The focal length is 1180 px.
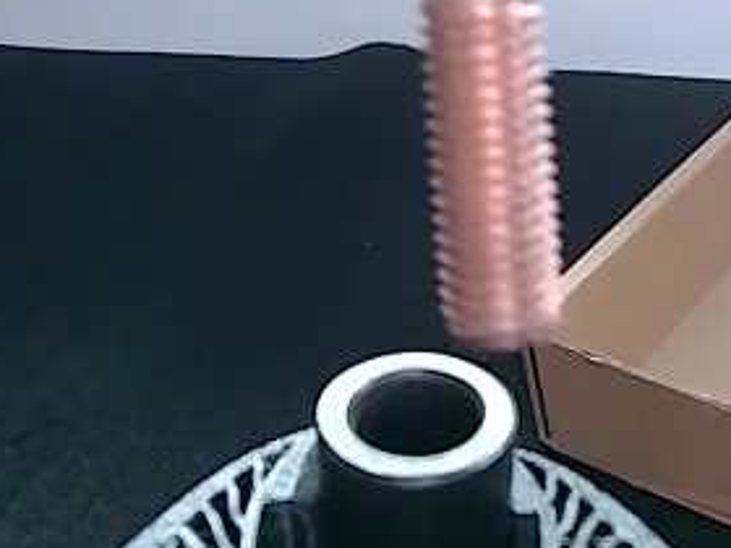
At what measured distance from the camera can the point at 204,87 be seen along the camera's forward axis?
1.755ft

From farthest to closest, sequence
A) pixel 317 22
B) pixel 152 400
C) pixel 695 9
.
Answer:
pixel 317 22 → pixel 695 9 → pixel 152 400

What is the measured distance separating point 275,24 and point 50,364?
0.703ft

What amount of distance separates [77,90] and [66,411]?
0.247 m

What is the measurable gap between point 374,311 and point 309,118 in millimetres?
141

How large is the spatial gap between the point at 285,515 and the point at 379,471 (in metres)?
0.012

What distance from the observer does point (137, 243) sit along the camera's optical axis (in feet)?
1.414

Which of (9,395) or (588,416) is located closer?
(588,416)

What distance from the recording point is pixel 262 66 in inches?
21.27

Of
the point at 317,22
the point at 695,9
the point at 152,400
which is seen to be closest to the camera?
the point at 152,400

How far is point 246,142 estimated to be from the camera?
1.571ft

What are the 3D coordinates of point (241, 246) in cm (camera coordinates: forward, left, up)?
(41.3, 4.3, 0.9)

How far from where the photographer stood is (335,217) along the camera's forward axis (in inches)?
16.36

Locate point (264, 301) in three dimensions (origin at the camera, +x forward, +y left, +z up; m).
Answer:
(0.383, 0.032, -0.009)

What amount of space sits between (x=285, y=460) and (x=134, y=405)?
239 millimetres

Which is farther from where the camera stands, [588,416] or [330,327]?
[330,327]

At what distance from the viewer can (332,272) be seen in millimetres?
389

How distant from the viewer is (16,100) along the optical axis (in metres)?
0.571

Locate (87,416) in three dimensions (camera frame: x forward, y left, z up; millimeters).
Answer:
(356, 82, -42)

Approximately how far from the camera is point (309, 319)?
37.0 centimetres

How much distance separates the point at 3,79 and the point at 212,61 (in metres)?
0.115

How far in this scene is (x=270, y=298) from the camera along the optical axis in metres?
0.384
